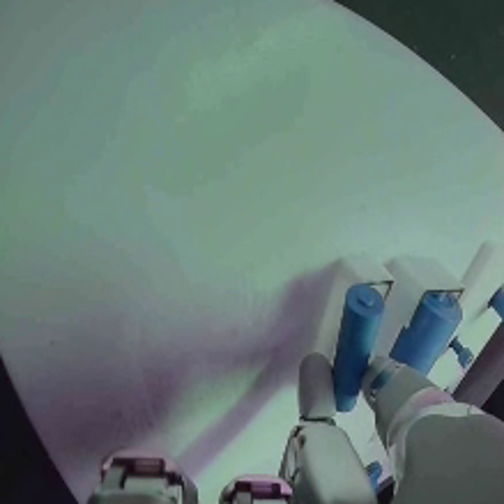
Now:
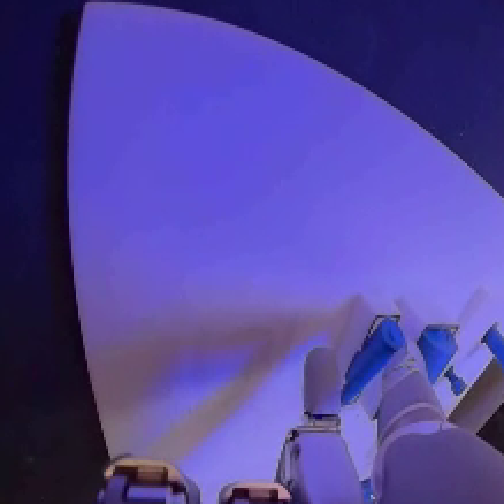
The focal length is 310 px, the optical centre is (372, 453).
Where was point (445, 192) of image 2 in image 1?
[437, 127]
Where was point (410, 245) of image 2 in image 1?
[400, 194]
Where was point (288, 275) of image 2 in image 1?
[246, 244]
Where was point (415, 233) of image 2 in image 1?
[404, 180]
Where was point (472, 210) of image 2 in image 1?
[472, 151]
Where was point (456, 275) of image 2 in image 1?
[457, 229]
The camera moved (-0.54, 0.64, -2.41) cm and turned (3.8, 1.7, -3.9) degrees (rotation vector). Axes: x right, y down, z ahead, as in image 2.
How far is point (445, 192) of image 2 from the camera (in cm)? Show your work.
Match in image 1: (437, 127)
Lens distortion: too large to triangulate
Estimated depth: about 12.2 cm
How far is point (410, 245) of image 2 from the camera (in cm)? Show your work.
Match in image 1: (400, 194)
Lens distortion: too large to triangulate
Estimated depth: about 13.5 cm
